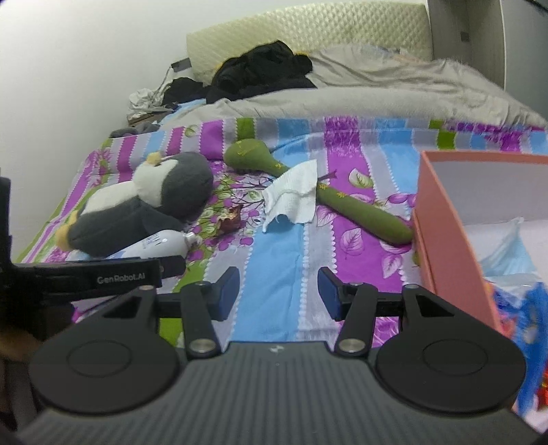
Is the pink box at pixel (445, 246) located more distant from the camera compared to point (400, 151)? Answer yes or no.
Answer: No.
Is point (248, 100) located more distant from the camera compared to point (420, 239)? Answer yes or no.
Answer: Yes.
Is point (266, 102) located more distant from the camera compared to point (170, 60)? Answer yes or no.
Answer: No.
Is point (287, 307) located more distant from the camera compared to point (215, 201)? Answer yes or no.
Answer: No.
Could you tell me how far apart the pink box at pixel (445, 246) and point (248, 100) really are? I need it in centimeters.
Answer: 76.6 cm.
